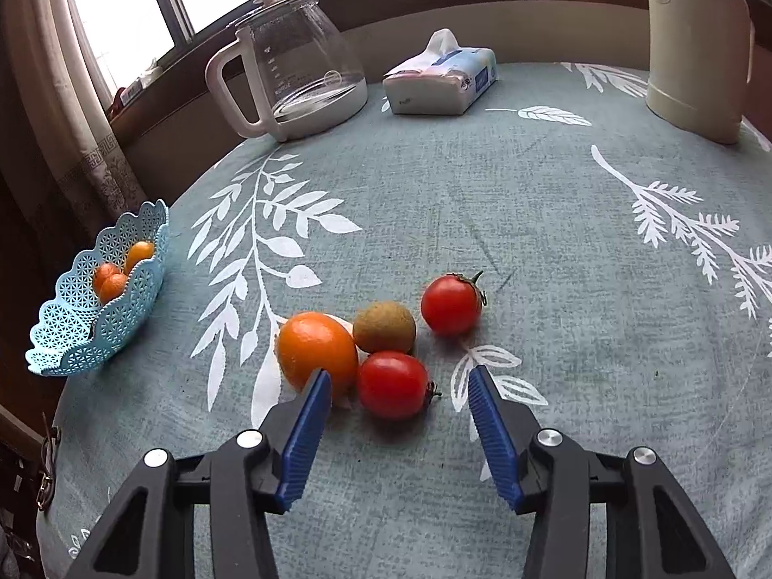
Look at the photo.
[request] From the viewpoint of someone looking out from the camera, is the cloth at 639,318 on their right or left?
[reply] right
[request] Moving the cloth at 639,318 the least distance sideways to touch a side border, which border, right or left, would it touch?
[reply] right
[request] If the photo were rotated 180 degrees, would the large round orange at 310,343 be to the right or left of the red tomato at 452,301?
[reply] right
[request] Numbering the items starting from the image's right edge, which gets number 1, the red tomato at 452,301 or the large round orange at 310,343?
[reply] the red tomato
